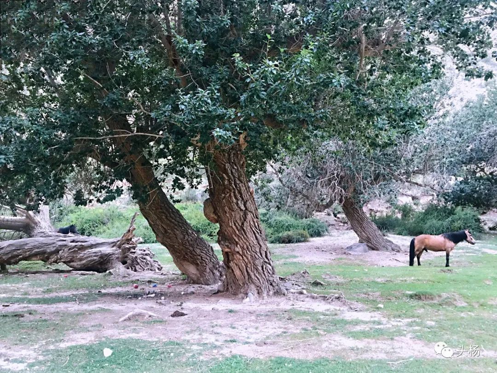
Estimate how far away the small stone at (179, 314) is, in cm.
745.7
